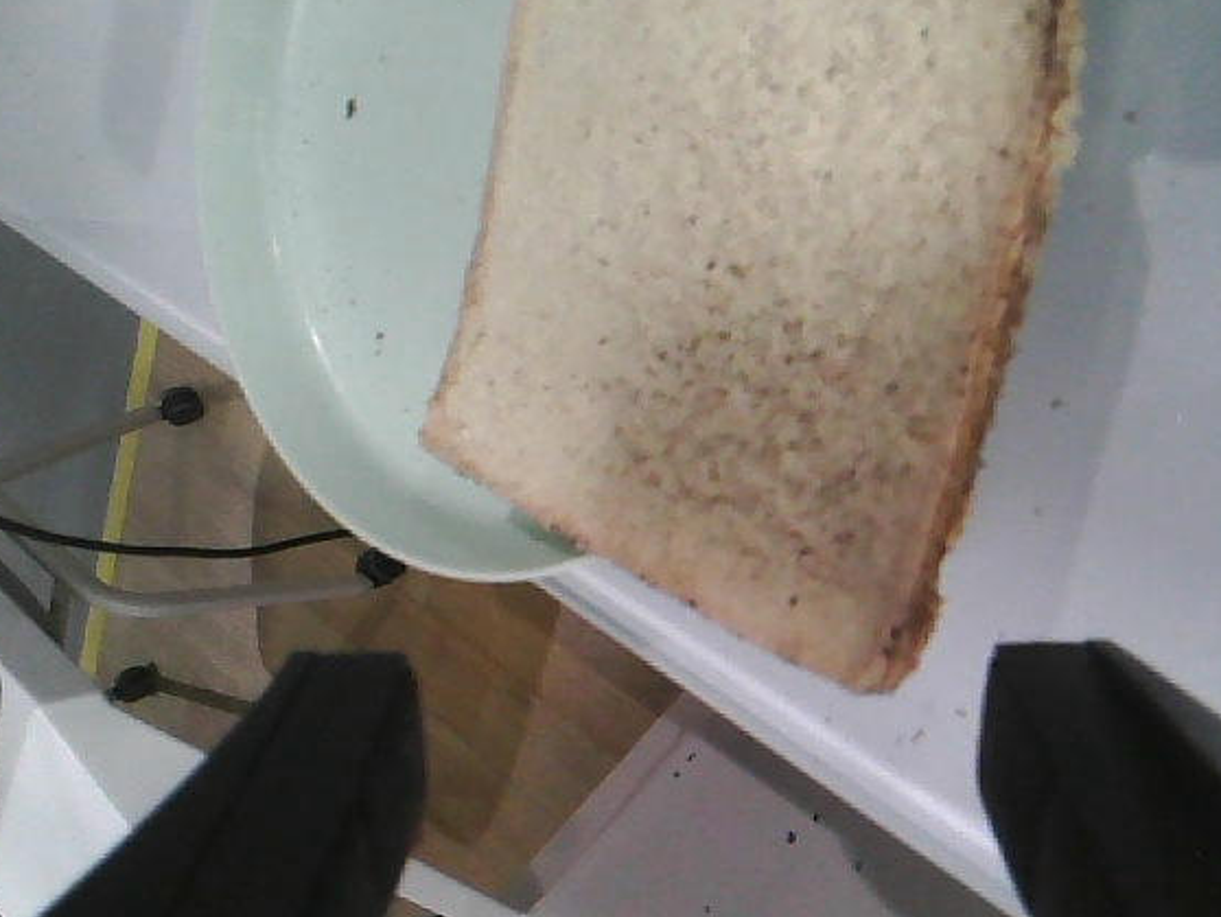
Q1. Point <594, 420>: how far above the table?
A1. 34 millimetres

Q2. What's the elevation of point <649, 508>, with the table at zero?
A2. 37 millimetres

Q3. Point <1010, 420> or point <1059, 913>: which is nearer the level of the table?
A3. point <1010, 420>

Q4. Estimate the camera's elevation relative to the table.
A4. 176 millimetres

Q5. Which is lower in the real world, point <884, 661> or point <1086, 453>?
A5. point <1086, 453>

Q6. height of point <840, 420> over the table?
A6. 38 millimetres

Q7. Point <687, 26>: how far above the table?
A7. 30 millimetres

